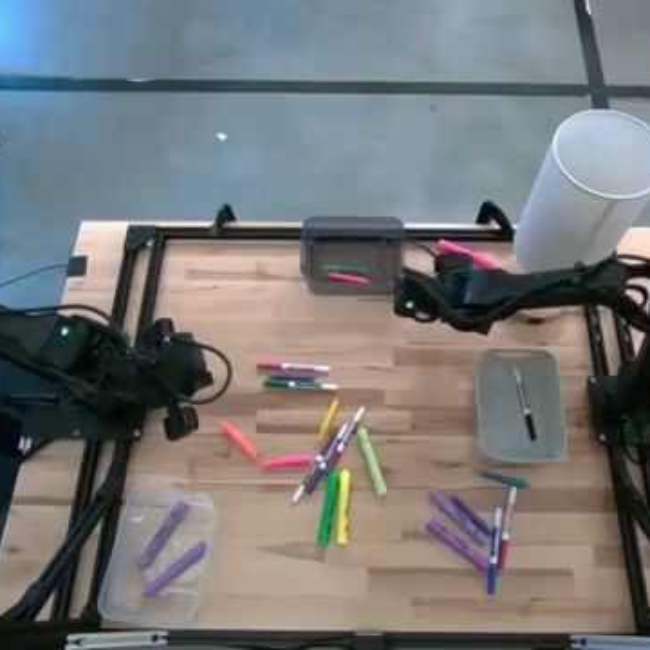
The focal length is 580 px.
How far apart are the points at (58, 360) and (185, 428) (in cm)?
19.2
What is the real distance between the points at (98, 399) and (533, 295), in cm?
67.1
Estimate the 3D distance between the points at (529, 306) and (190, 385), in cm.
49.8
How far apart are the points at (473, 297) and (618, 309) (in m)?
0.190
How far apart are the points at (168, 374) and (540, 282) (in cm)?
49.8
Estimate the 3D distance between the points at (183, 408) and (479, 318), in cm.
43.7
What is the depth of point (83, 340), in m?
0.700
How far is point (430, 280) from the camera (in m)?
0.864
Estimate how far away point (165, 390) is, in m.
0.718
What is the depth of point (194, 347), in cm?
79.6
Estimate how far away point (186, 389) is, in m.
0.835
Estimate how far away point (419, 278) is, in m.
0.857
